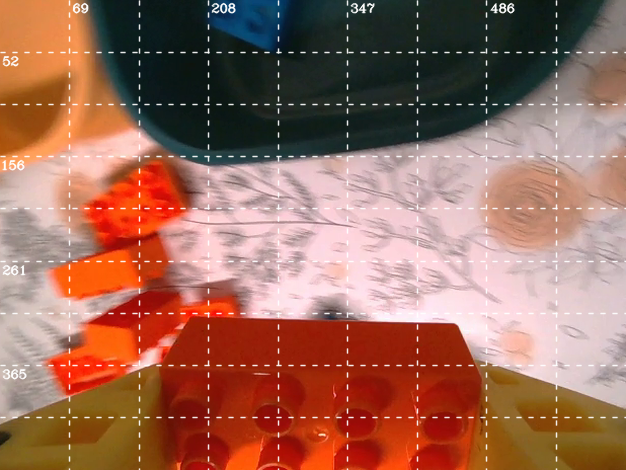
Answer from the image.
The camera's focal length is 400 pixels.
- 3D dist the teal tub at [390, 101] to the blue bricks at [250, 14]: 2.8 inches
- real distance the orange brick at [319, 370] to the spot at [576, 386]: 6.7 inches
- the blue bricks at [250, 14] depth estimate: 6.6 inches
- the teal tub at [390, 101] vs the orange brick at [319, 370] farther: The teal tub
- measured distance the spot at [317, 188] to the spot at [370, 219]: 1.2 inches
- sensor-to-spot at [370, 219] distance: 7.7 inches
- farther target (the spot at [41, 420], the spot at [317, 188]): The spot at [317, 188]
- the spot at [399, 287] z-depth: 7.9 inches
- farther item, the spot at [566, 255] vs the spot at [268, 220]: The spot at [268, 220]
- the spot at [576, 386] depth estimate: 7.2 inches
